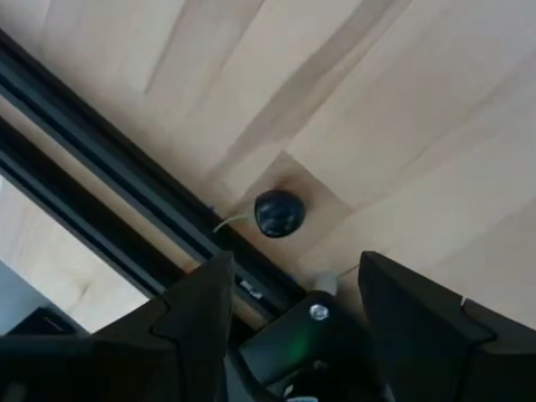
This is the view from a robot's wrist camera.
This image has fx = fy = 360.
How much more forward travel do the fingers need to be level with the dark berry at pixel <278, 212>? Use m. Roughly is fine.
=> Around 0.05 meters to go.
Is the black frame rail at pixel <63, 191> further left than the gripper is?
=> Yep.
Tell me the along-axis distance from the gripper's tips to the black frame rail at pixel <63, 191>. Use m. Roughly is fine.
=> Around 0.08 meters forward.
